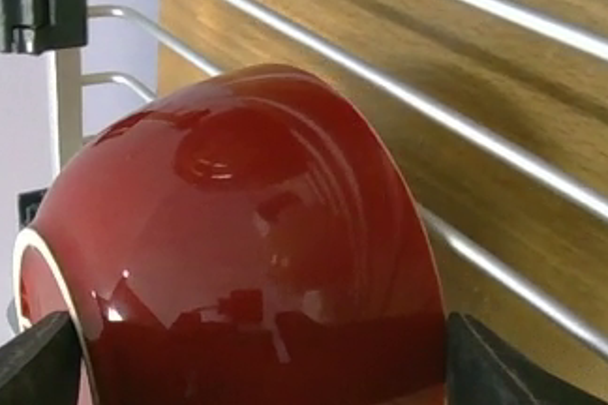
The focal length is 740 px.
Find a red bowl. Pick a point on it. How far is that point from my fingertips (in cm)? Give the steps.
Where the fingertips would meet: at (266, 334), depth ≈ 14.9 cm
Red bowl: at (231, 246), depth ≈ 12.7 cm
Forward = object depth - fingertip depth = 12.7 - 14.9 = -2.2 cm
Right of the fingertips ≈ -0.5 cm
Down from the fingertips ≈ -1.8 cm
Distance = √(forward² + right² + down²) = √((-2.2)² + (-0.5)² + (-1.8)²) = 2.9 cm
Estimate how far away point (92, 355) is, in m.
0.131
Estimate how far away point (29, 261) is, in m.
0.154
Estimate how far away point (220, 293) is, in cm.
12.5
